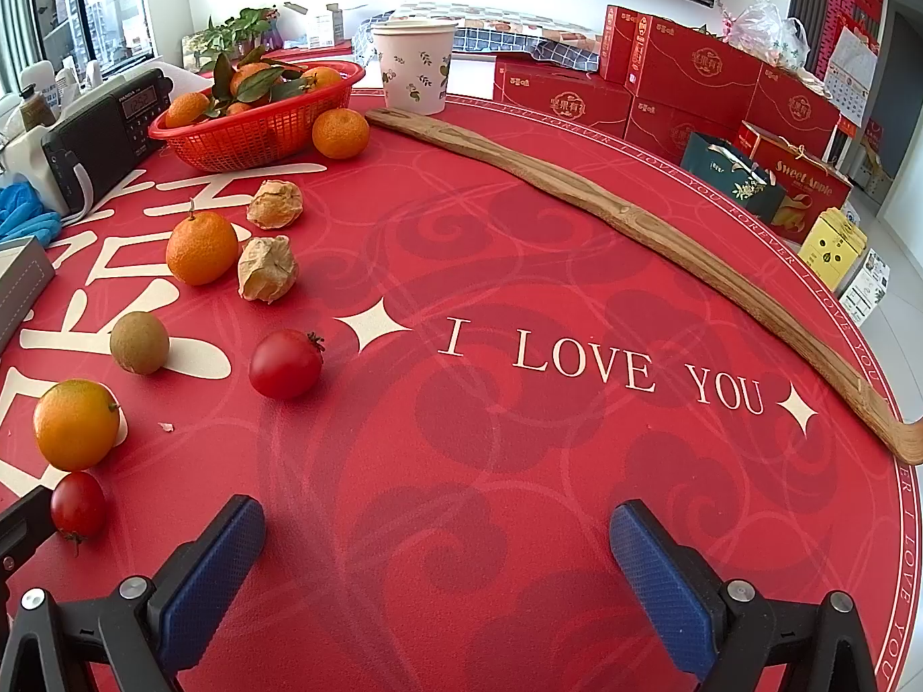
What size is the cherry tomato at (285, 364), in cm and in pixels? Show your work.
True size ≈ 2.3 cm
Edge pixels: (284, 398), (287, 328)
Size in the image = sqrt((287 - 284)^2 + (398 - 328)^2) = 70 px
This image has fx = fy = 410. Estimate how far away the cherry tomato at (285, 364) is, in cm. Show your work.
Distance = focal length * true size / size in the image = 410 * 2.3 / 70 = 13.5 cm
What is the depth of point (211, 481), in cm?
11.8
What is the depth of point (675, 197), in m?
0.233
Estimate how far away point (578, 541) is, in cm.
10.9
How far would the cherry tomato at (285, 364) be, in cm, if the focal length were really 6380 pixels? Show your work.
Distance = focal length * true size / size in the image = 6380 * 2.3 / 70 = 209.6 cm
